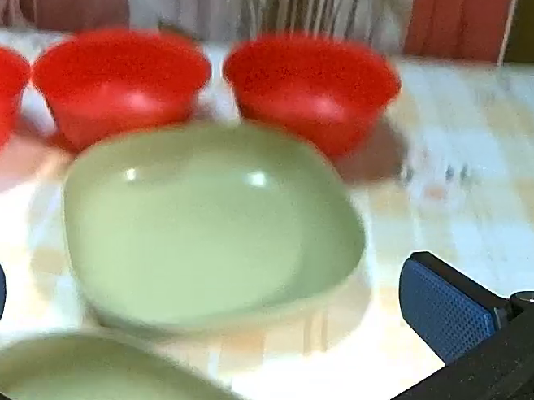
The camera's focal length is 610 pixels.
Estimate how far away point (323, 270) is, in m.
0.302
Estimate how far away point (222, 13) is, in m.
0.627
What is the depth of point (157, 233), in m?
0.331
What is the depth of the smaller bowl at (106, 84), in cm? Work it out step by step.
Real span ≈ 11.5 cm
Edge pixels: (45, 100), (207, 58)
Apparent span = √((207 − 45)² + (100 − 58)²) = 167 px
Depth = focal length × real span / apparent span = 610 × 11.5 / 167 = 42.0 cm
